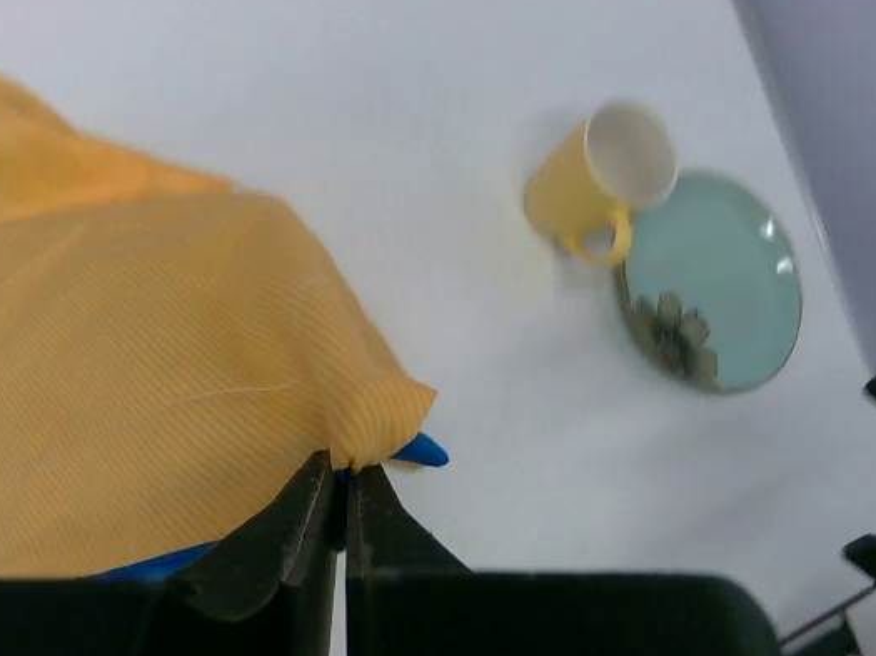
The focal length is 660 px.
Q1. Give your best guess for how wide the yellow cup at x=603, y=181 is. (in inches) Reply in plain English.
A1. The breadth of the yellow cup at x=603, y=181 is about 3in.

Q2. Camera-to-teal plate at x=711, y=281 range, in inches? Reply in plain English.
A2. The distance between the camera and the teal plate at x=711, y=281 comes out to 22in.

